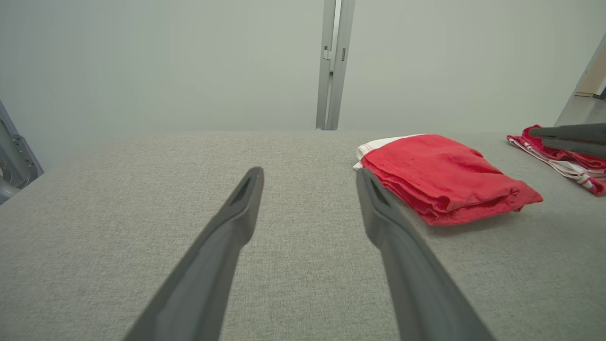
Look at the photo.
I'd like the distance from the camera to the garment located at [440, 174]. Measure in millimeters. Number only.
263
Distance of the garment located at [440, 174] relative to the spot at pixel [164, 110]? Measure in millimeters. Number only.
789
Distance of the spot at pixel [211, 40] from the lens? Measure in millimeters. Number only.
650
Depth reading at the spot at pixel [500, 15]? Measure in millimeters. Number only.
678
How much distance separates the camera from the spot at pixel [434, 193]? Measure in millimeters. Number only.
241
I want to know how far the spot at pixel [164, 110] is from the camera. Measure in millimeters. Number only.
738
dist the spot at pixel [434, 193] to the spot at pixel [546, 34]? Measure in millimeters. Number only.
938
